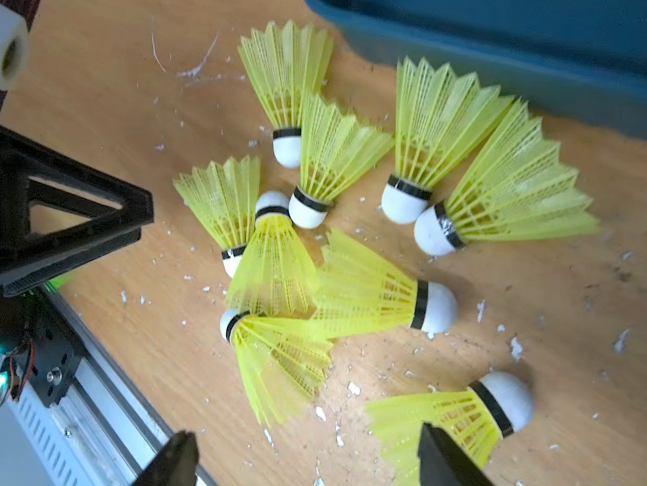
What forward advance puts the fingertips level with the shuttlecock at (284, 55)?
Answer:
8.1 in.
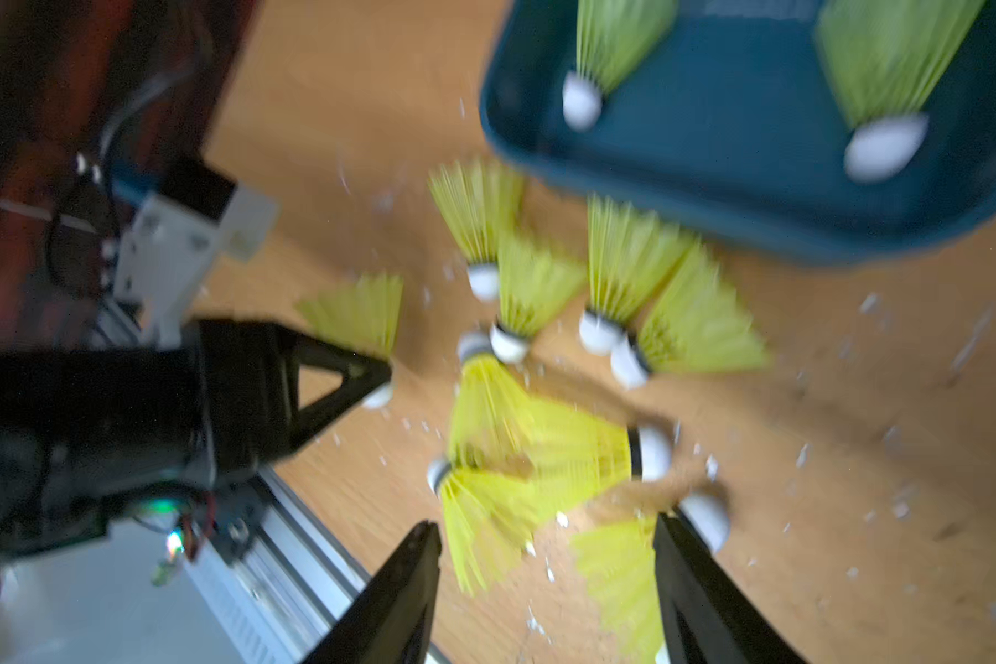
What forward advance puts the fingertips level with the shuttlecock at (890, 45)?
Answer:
5.8 in.
